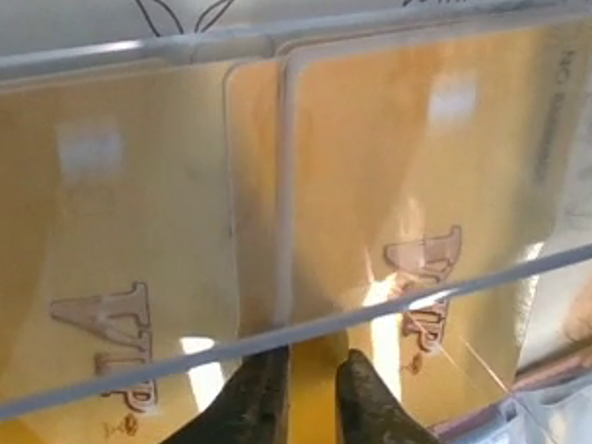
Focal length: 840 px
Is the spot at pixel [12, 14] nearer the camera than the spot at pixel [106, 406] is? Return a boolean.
True
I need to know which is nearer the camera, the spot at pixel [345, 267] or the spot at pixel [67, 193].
The spot at pixel [67, 193]
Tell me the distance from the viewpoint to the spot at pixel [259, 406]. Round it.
Approx. 11 cm
